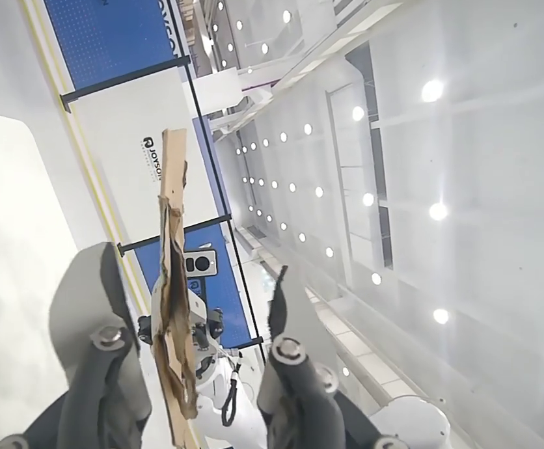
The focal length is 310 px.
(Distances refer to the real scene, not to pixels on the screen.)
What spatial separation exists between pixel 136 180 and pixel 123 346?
3071mm

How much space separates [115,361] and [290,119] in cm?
782.1

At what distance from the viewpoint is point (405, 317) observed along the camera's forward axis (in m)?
5.71

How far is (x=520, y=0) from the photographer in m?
3.65

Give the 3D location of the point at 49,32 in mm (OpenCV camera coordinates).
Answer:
(-1855, -1657, 2480)

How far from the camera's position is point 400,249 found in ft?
18.36

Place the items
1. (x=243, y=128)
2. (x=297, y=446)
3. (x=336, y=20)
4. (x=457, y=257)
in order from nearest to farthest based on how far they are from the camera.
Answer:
(x=297, y=446), (x=457, y=257), (x=336, y=20), (x=243, y=128)

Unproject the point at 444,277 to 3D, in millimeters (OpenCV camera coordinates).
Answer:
(2475, 781, 4953)

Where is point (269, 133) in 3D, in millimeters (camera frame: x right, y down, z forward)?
(-87, -2221, 8254)

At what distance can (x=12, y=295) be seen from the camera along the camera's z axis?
32.3 cm

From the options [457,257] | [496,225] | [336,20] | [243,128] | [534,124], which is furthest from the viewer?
[243,128]

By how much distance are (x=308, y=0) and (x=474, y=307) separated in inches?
206.76

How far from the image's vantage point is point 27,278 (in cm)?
36.7

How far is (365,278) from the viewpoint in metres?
6.47

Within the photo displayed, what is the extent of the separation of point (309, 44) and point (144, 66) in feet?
12.82

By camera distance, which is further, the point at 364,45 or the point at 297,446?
the point at 364,45

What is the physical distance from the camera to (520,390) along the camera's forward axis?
413.9 cm

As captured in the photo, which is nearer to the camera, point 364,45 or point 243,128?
point 364,45

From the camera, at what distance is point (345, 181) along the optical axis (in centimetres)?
646.4

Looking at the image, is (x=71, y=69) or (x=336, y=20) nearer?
(x=71, y=69)

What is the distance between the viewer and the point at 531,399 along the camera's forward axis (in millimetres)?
4021

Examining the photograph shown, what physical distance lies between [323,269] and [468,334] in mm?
3328

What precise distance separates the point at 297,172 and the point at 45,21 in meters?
5.87
